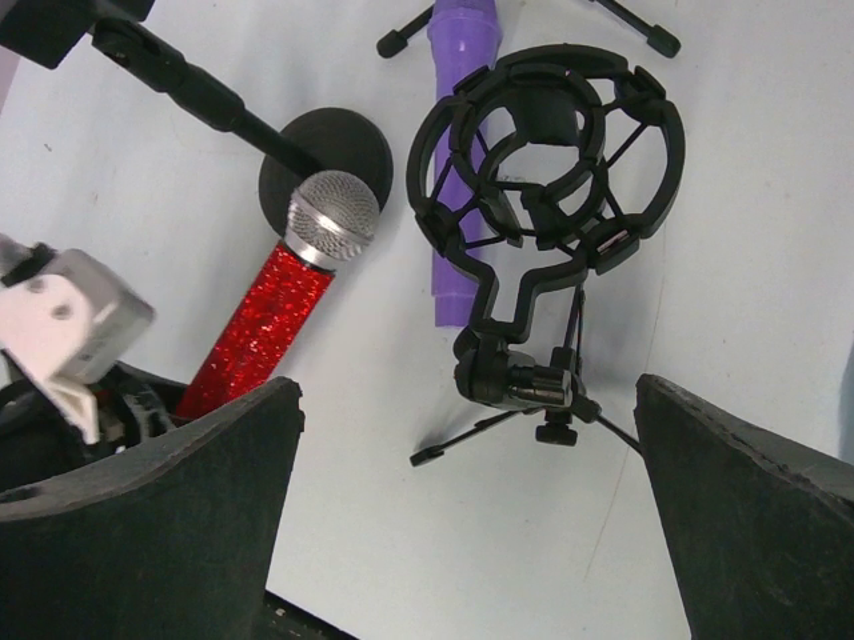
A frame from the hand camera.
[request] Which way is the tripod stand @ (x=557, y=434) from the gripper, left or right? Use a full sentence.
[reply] The tripod stand @ (x=557, y=434) lies to the gripper's right.
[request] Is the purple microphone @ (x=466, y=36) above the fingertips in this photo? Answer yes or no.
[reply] Yes.
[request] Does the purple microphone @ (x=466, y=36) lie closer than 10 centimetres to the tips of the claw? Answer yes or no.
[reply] no
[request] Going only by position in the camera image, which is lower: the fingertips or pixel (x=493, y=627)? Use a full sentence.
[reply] Pixel (x=493, y=627) is lower in the camera image.
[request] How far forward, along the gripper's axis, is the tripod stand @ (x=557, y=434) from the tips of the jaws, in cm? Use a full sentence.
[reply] Measured along the approach axis, the fingertips are short of the tripod stand @ (x=557, y=434) by 6.6 centimetres.
